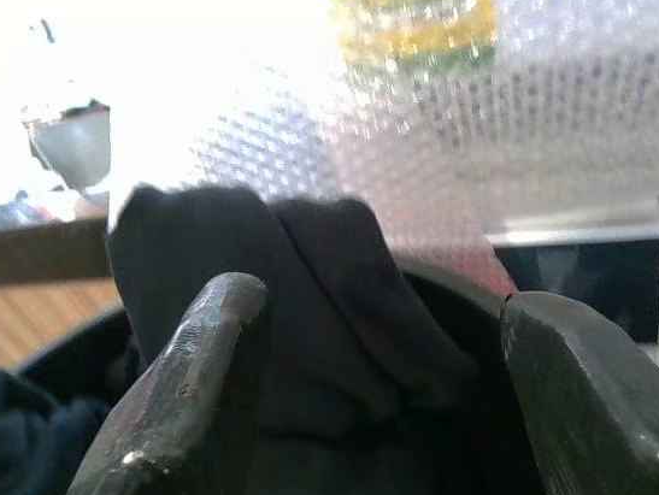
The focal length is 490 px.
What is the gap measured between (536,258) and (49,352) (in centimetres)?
26.7

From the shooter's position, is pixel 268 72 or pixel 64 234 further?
pixel 64 234

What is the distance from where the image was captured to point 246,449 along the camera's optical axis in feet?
0.246

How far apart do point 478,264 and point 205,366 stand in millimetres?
261

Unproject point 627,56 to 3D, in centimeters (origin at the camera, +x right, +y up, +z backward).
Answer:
(13.4, 8.6, -21.7)

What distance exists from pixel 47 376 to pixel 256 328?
0.594 ft

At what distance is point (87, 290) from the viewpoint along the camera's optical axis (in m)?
0.694

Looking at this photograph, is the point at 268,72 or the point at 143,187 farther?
the point at 268,72

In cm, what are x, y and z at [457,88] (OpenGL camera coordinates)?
(6.4, 7.9, -24.4)

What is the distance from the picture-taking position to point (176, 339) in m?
0.071

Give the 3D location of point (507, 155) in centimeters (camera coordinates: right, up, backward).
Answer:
(9.5, 4.8, -25.8)

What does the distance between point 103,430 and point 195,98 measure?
0.239m

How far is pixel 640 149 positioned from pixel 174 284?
0.229 metres

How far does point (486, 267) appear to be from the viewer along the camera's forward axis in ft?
1.001

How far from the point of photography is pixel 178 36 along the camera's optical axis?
25.4cm

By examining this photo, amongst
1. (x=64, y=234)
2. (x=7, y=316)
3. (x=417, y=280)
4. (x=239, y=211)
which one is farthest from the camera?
(x=7, y=316)

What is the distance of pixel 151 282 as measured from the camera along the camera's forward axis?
176 mm

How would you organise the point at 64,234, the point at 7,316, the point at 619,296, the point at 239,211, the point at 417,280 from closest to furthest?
the point at 239,211 < the point at 417,280 < the point at 619,296 < the point at 64,234 < the point at 7,316

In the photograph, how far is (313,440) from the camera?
0.586ft

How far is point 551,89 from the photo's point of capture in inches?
9.25

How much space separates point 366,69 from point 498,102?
6.8cm

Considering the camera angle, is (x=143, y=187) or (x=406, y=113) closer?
(x=143, y=187)

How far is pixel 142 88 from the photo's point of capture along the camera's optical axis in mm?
275
